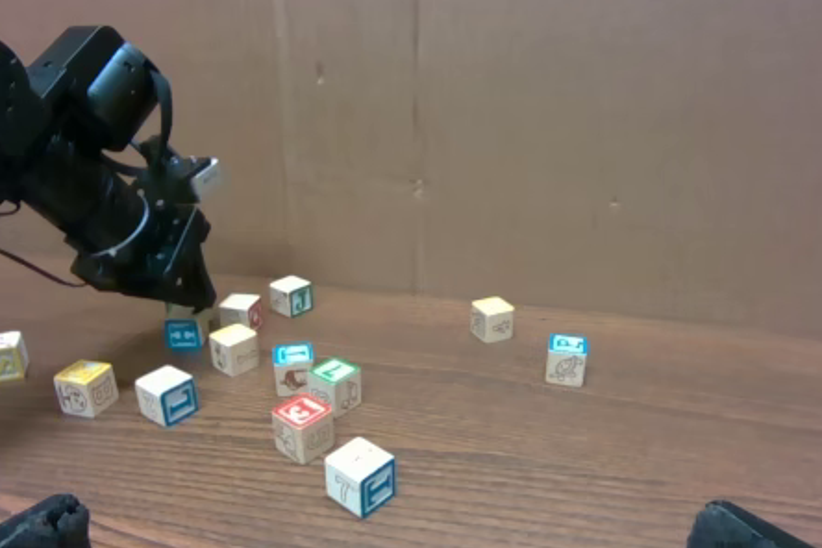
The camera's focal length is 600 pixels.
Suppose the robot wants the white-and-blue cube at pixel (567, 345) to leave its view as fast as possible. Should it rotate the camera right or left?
left
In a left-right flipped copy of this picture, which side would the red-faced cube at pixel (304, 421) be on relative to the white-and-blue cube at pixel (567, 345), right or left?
right
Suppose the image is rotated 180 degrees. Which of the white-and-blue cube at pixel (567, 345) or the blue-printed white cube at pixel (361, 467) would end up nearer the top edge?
the blue-printed white cube
